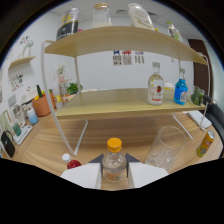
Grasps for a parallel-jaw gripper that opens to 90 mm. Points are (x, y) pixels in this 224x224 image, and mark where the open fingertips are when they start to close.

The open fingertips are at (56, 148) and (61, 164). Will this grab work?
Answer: No

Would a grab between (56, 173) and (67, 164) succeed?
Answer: No

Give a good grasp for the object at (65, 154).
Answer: [[65, 168], [78, 159]]

